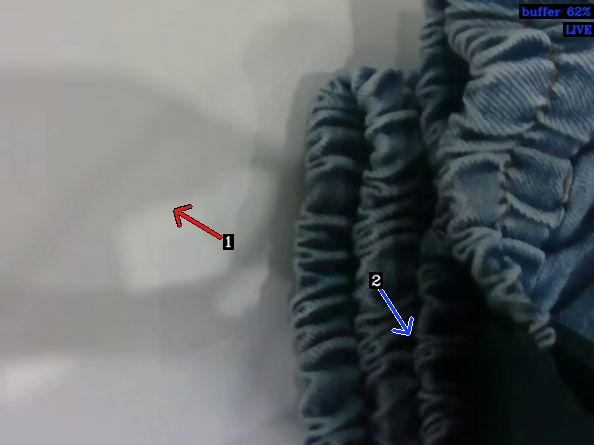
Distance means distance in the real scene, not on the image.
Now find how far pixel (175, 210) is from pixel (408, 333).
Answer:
About 6 cm
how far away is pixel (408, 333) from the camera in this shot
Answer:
About 12 cm
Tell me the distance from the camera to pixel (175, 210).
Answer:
About 13 cm
